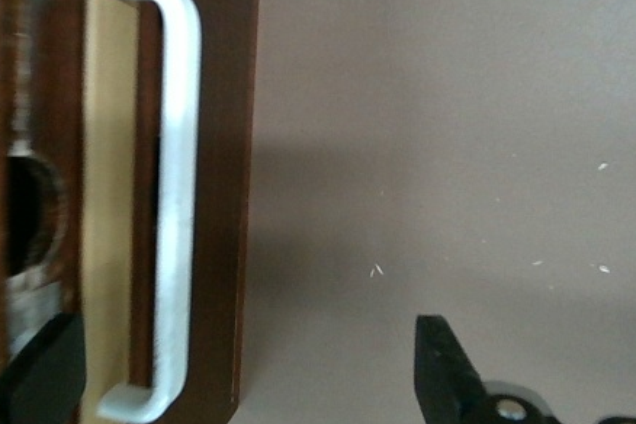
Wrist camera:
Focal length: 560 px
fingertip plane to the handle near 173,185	1.5 inches
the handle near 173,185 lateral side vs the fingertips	left
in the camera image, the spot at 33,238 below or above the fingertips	above
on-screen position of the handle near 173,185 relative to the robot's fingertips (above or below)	above
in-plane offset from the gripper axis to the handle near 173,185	left by 1.2 inches; up by 1.6 inches
